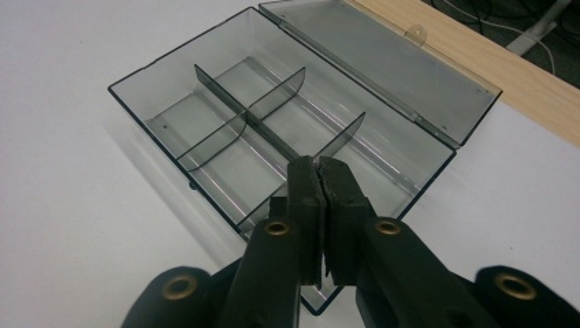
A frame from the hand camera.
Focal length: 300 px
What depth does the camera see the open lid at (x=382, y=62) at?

Around 26.6 centimetres

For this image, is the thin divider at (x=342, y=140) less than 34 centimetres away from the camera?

Yes

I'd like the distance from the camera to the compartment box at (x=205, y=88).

Around 24.4 centimetres

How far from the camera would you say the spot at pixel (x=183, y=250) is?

Around 18.4 centimetres

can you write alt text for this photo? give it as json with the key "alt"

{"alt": "black gripper jaws above an empty clear grey plastic organizer with its lid open"}

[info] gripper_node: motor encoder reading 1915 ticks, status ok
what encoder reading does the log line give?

1915 ticks

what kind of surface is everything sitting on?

a white surface, with light wood beside it

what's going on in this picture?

a black robot gripper is positioned over an open, see-through plastic box with dividers inside.

